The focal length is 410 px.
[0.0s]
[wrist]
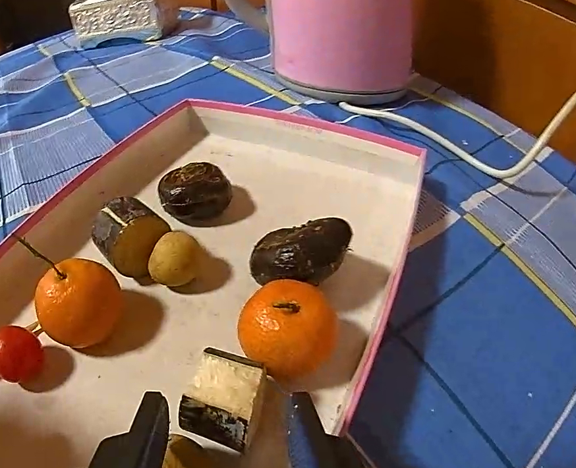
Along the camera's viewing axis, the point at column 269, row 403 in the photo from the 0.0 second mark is 0.15 metres out.
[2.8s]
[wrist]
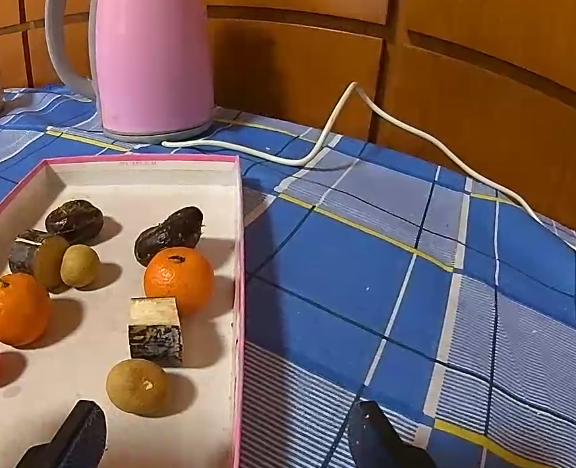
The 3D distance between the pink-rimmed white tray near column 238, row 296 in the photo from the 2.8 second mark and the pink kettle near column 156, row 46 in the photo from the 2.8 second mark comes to 0.33 metres.
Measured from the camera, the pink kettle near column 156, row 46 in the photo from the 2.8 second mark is 0.39 metres away.
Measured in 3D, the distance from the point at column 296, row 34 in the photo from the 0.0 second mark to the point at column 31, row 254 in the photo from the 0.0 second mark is 0.30 metres.
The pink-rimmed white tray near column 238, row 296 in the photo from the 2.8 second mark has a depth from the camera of 0.21 metres.
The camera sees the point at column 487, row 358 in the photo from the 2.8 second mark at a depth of 0.24 metres.
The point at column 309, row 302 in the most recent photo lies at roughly 0.26 metres from the camera.
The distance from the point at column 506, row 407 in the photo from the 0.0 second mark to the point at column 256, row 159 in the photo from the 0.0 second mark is 0.23 metres.
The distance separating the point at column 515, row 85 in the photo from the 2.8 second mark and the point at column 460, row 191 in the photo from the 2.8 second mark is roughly 0.17 metres.
